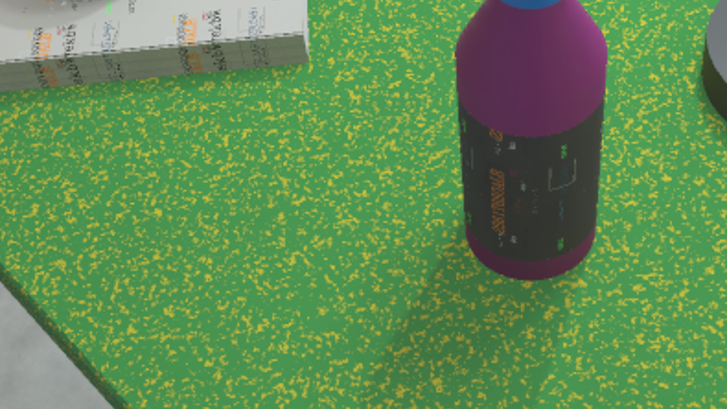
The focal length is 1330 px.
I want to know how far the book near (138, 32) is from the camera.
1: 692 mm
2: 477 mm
1

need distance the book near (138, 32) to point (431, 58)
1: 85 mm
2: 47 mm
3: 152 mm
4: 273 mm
3

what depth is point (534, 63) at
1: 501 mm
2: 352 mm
1

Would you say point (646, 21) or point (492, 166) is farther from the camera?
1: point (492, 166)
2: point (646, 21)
2

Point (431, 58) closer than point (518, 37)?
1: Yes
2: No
2

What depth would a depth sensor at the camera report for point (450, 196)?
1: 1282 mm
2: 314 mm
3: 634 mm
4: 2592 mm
3

